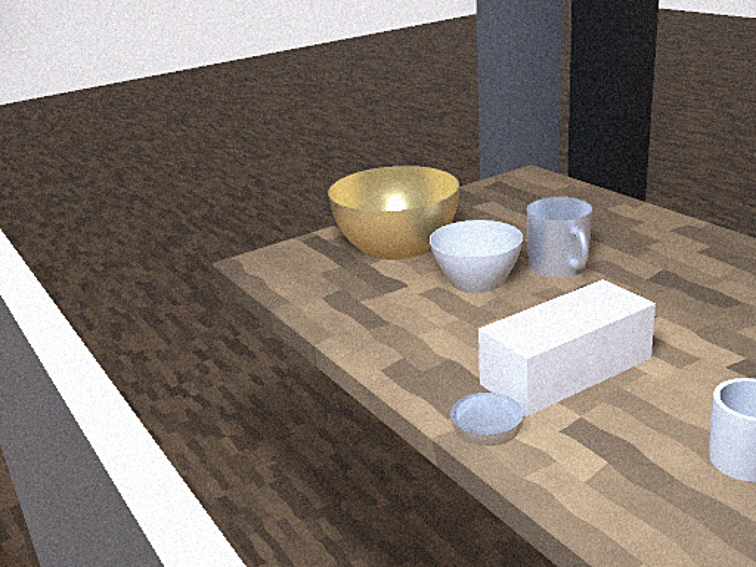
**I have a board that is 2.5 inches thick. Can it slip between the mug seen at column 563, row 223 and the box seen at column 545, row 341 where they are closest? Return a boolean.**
True

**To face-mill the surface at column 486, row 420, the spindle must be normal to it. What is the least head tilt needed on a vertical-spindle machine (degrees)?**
0

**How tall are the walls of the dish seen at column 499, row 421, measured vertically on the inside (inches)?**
0.4

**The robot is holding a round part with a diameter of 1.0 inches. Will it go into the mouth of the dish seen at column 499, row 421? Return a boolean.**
True

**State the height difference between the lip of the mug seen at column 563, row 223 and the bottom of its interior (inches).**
2.7

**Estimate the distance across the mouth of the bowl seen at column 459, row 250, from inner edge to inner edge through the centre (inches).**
4.2

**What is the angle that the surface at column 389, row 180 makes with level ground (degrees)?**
81

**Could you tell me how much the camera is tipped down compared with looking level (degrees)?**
26

